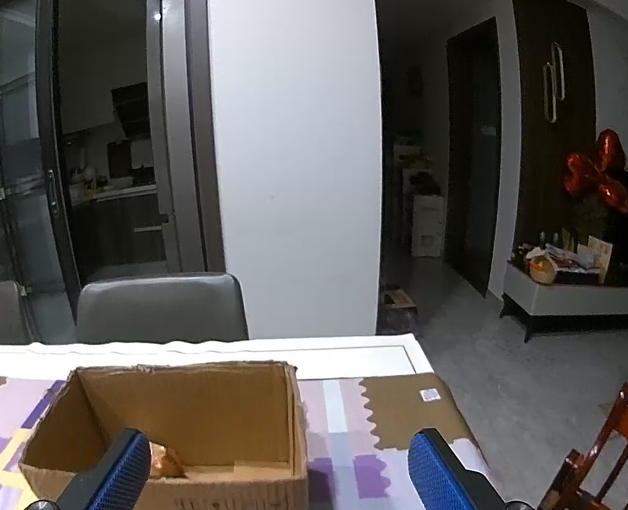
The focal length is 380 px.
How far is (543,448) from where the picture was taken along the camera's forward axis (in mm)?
1227

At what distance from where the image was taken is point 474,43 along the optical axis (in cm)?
256.3

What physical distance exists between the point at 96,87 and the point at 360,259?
10.337ft

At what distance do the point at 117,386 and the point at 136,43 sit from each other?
3.61 m

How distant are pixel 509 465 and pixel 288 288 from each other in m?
1.12

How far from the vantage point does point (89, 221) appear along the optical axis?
315.4cm

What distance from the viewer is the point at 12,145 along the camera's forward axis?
130.1cm

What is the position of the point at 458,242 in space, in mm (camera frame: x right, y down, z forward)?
(1290, -144, 3279)

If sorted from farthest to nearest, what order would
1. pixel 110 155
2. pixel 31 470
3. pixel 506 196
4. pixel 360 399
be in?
pixel 110 155 > pixel 506 196 > pixel 360 399 > pixel 31 470

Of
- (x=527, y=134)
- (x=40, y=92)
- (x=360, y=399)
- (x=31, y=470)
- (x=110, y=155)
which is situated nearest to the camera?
(x=31, y=470)

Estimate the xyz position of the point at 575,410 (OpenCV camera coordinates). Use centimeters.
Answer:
(129.7, 67.0, 142.9)

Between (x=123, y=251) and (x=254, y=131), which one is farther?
(x=123, y=251)

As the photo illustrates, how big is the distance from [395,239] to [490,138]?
4.628 feet

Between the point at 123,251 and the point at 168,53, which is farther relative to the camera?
the point at 123,251

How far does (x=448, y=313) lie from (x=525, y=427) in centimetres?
111.7

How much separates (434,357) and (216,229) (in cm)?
128.9

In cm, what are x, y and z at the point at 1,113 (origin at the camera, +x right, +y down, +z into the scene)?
(-138.6, -74.9, 124.5)

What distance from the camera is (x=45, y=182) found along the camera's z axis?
1.34 metres

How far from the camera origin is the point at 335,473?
15.16 inches

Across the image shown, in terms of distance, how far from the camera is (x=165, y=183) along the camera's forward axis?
5.126 feet

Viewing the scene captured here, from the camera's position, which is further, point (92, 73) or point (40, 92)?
point (92, 73)

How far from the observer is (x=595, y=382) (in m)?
1.62

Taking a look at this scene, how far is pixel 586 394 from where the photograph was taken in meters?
1.53
